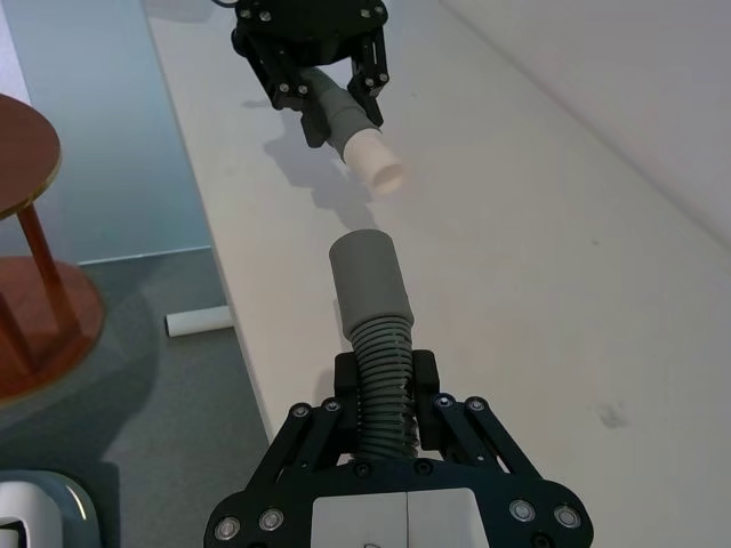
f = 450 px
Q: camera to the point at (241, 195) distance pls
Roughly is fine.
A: 36 centimetres.
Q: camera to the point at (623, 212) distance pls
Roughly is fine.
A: 41 centimetres.
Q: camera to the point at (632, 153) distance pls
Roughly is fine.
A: 51 centimetres.
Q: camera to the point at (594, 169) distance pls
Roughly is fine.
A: 45 centimetres.
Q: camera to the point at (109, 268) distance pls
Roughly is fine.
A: 98 centimetres.
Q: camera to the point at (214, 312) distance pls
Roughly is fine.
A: 95 centimetres.
